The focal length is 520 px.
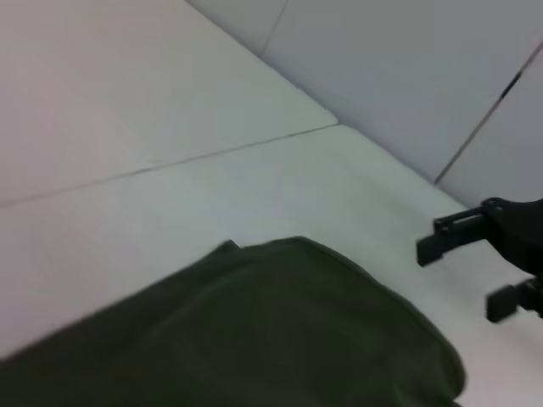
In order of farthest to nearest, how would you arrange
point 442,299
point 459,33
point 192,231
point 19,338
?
point 459,33, point 442,299, point 192,231, point 19,338

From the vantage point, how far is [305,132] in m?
0.755

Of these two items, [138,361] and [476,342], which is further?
[476,342]

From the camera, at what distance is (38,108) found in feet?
1.611

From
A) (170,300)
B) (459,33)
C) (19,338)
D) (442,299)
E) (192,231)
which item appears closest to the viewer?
(19,338)

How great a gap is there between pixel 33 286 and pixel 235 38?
726 mm

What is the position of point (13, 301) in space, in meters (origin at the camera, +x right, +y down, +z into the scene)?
(-0.154, 0.058, 0.319)

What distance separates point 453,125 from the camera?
2.577ft

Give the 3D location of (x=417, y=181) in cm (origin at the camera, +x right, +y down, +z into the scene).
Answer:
(23.3, -4.0, 79.9)

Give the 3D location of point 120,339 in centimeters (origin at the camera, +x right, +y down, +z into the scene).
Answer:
(-9.2, 8.4, 33.0)

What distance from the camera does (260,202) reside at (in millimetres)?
541

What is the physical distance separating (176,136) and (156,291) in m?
0.242

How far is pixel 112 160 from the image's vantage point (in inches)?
18.91

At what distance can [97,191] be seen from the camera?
43.7 centimetres

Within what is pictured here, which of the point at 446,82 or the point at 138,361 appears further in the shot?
the point at 446,82

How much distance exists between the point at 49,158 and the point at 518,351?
1.608 feet

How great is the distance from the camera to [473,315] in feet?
1.810

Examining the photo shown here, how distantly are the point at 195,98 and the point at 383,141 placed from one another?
13.32 inches

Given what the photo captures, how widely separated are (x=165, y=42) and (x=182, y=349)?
55.8 centimetres

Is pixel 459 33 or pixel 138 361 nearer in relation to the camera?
pixel 138 361

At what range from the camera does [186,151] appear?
1.818ft

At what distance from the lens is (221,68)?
801 millimetres

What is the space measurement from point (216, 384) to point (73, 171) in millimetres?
224
